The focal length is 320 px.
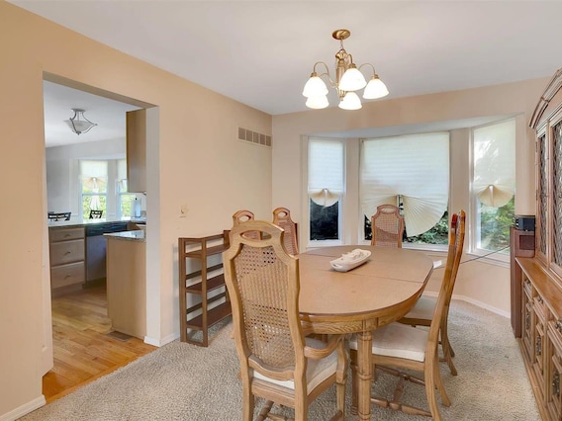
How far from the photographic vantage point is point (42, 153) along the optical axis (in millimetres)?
2127

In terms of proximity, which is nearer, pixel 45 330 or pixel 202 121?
pixel 45 330

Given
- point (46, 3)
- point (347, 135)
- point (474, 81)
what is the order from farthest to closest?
1. point (347, 135)
2. point (474, 81)
3. point (46, 3)

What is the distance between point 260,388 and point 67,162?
23.7ft

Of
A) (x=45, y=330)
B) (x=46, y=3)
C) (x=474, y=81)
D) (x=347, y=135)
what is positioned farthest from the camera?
(x=347, y=135)

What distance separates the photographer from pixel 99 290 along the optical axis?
4700 mm

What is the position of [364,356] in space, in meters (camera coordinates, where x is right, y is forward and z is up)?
(0.42, 1.59, -0.74)

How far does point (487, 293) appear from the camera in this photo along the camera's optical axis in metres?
3.64

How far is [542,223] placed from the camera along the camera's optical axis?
2.34 m

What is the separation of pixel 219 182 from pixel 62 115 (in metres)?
2.77

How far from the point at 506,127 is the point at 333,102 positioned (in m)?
1.99

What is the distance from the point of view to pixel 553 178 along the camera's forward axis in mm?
2046

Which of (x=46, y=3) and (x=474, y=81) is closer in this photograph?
(x=46, y=3)

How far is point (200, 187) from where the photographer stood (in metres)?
3.37

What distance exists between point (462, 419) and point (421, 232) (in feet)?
8.94

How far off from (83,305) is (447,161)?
16.3 feet

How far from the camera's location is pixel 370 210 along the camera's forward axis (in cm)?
452

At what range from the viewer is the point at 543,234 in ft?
7.67

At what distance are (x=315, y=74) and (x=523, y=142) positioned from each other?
255 cm

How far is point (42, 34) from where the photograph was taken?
83.1 inches

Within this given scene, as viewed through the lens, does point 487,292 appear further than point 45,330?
Yes

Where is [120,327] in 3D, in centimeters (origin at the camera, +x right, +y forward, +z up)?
(-160, 319, -117)

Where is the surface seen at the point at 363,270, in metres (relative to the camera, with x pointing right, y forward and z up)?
(0.60, 2.27, -0.43)
